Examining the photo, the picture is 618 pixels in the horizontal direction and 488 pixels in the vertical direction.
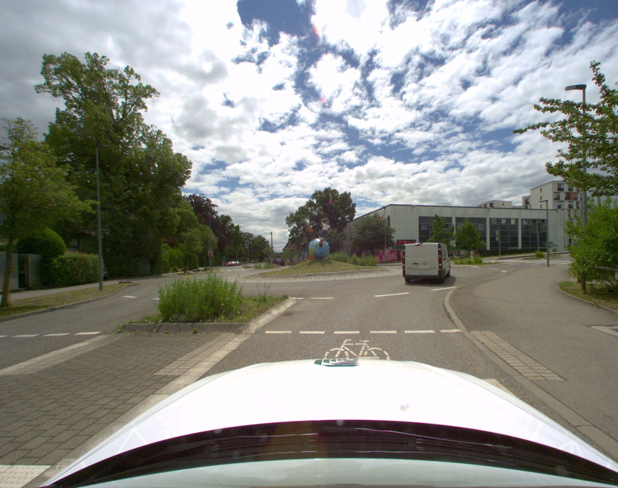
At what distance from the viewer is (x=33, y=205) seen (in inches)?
450

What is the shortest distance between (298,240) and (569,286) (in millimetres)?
52673

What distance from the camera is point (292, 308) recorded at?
313 inches

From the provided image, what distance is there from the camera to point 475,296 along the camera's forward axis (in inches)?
302

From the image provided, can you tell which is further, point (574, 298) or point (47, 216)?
point (47, 216)

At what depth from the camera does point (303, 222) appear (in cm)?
5864

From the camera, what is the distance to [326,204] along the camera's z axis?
56678 millimetres

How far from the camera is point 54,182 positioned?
451 inches

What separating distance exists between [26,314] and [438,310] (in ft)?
40.6

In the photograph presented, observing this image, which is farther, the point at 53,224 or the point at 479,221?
the point at 479,221

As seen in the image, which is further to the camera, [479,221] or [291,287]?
[479,221]

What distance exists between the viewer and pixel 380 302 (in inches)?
317

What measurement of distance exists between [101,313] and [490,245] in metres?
59.5

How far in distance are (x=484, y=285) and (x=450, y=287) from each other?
1274 millimetres

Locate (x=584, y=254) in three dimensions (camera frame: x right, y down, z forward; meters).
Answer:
(7.96, 0.29, 7.06)

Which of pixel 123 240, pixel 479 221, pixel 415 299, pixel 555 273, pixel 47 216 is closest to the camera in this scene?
pixel 415 299

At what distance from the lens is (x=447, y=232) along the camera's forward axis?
136 feet

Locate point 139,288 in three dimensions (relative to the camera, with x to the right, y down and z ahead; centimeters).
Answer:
(-1074, 285, 1820)

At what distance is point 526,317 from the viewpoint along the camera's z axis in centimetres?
526

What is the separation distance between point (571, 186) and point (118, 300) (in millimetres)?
16037

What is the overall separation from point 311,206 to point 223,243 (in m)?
32.1

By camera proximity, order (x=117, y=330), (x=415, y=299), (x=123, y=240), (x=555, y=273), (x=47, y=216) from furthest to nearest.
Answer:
(x=123, y=240)
(x=555, y=273)
(x=47, y=216)
(x=415, y=299)
(x=117, y=330)

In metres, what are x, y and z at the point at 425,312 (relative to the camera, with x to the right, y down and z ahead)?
(2.96, 1.71, 6.45)
